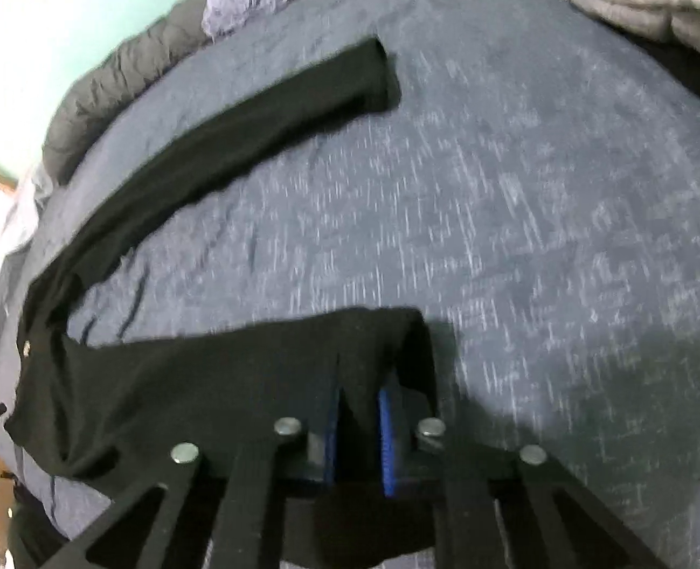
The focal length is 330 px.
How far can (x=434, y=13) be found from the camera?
284 millimetres

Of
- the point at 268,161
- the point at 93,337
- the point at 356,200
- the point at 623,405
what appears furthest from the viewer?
the point at 93,337

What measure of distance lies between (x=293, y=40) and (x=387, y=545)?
0.584 meters

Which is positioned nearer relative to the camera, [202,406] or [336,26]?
[202,406]

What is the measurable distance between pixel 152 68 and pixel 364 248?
0.975 m

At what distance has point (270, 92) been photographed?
306mm

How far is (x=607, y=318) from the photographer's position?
10.8cm

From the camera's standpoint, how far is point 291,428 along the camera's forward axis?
80 millimetres

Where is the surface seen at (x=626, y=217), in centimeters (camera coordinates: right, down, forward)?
(13.5, -3.2, 11.7)

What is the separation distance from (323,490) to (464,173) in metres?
0.176

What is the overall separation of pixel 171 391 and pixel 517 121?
0.278 m

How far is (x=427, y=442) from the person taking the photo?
0.074m

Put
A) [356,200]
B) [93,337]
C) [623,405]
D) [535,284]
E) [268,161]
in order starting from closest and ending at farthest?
[623,405] < [535,284] < [356,200] < [268,161] < [93,337]

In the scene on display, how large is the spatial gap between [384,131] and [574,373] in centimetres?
20.5

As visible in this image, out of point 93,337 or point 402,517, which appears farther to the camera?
point 93,337

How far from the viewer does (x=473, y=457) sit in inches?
2.64

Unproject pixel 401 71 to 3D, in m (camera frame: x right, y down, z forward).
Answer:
(0.046, -0.194, 0.254)

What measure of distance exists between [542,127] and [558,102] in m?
0.031

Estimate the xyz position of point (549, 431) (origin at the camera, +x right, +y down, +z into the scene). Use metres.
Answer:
(0.079, 0.059, 0.104)

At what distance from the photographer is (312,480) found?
0.214ft

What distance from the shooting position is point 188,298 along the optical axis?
264mm

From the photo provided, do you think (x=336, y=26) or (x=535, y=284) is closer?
(x=535, y=284)

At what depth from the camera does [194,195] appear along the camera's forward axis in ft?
1.013
